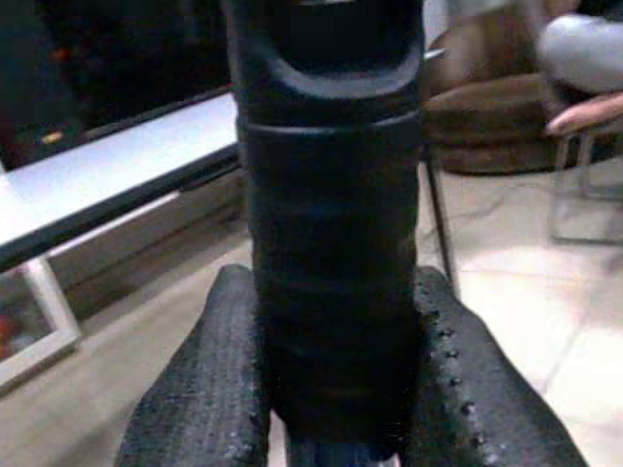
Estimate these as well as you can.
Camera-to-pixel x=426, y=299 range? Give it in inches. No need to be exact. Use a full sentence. In this image, the depth of pixel x=426, y=299 is roughly 3 inches.
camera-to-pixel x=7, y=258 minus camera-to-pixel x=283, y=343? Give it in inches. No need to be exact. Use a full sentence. From the viewpoint, pixel x=7, y=258 is farther than pixel x=283, y=343 by approximately 19 inches.
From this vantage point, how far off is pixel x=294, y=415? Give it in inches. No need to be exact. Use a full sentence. The scene depth at pixel x=294, y=415 is 3 inches.
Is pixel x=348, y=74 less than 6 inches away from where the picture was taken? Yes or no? Yes.
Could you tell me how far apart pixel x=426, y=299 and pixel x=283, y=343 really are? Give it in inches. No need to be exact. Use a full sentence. The distance of pixel x=426, y=299 from pixel x=283, y=343 is about 1 inch.
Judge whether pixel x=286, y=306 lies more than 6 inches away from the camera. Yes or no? No.
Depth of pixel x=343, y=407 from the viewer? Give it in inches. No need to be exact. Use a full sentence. Relative to the camera, pixel x=343, y=407 sits at a depth of 3 inches.
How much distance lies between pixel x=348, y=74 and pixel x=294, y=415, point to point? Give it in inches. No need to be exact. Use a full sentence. The direct distance between pixel x=348, y=74 and pixel x=294, y=415 works out to 2 inches.
